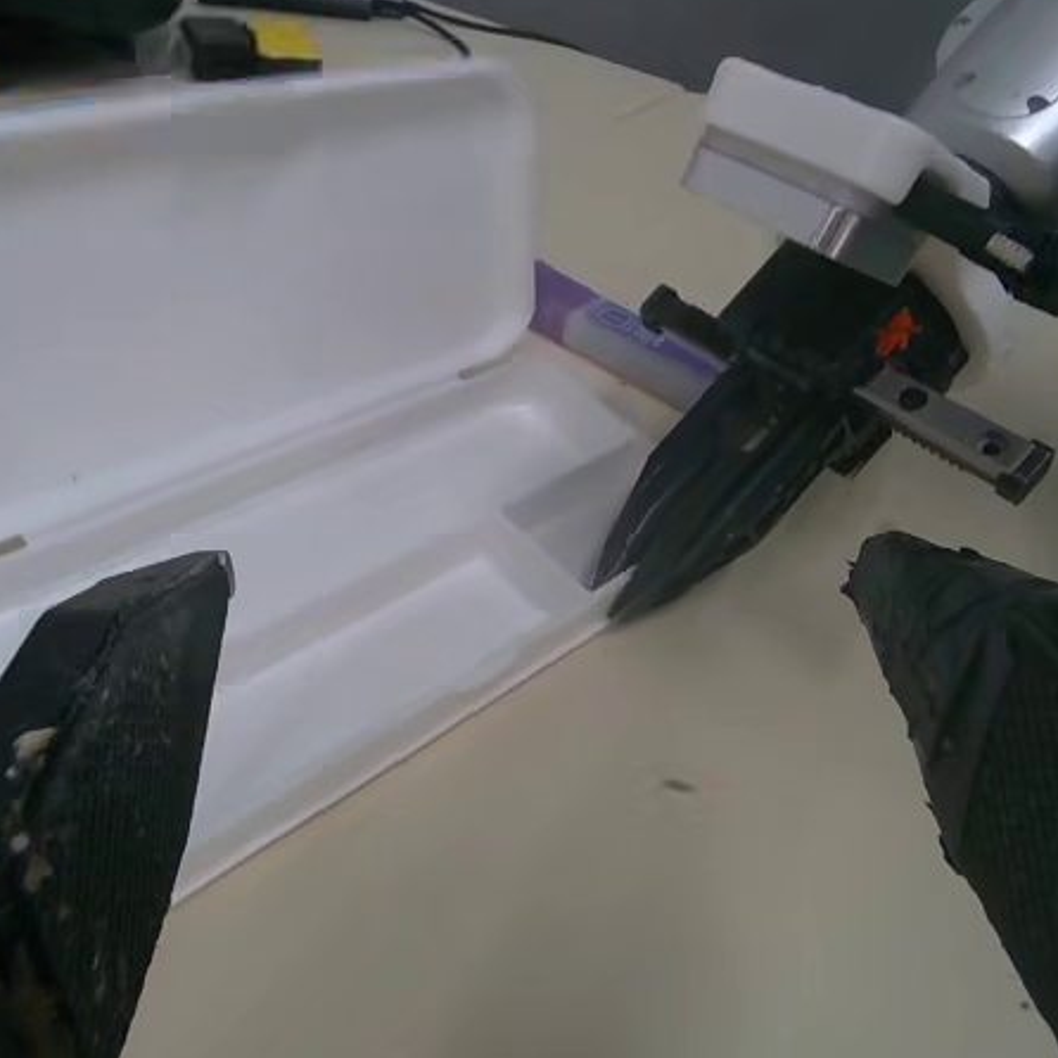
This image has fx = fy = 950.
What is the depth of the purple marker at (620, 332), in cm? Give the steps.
Actual span ≈ 2.4 cm
Endpoints: (602, 367), (633, 310)
Span in the image = √((633 − 602)² + (367 − 310)²) = 65 px
Distance from the camera = focal length × actual span ÷ span in the image = 950 × 2.4 ÷ 65 = 35.1 cm
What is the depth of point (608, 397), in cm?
33.5
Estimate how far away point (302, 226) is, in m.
0.25
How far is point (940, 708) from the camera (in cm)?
8.6
